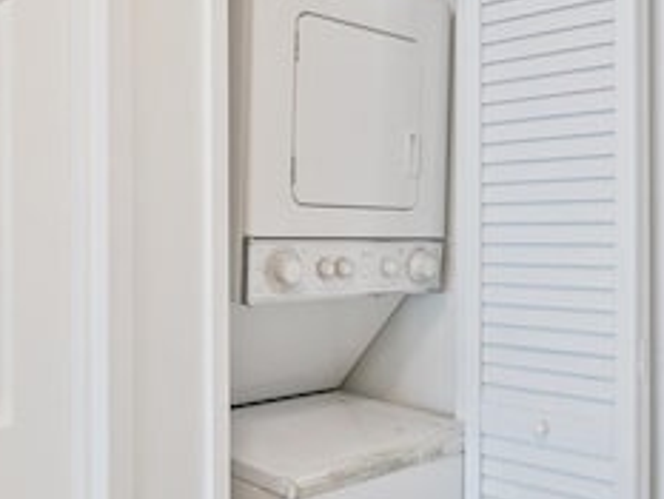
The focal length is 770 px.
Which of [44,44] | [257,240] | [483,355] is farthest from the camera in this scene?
[483,355]

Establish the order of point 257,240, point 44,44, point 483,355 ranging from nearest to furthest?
point 44,44, point 257,240, point 483,355

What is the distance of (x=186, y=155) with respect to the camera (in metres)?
1.38

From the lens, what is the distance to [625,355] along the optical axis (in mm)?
1799

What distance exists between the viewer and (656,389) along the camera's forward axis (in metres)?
1.89

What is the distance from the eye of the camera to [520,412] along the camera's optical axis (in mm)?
1976

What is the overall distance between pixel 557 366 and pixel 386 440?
1.45ft

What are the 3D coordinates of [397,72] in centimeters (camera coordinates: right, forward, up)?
(16, 199, 46)

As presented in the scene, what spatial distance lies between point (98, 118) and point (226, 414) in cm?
60

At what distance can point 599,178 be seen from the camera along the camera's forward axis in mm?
1834

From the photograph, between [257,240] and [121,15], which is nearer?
[121,15]

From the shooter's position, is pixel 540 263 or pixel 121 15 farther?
pixel 540 263

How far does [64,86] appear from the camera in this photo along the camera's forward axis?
1.23m

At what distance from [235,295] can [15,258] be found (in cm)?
59

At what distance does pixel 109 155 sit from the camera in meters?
1.24

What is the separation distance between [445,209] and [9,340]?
129 cm

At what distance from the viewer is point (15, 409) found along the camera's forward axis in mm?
1208

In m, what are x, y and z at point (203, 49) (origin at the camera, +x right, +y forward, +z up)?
(-0.24, 1.39, 0.37)

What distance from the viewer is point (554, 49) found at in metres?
1.89

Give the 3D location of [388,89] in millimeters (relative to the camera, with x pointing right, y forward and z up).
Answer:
(135, 1969, 409)

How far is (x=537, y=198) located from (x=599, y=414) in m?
0.52

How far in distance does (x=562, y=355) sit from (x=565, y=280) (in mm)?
176

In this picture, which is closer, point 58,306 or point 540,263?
point 58,306
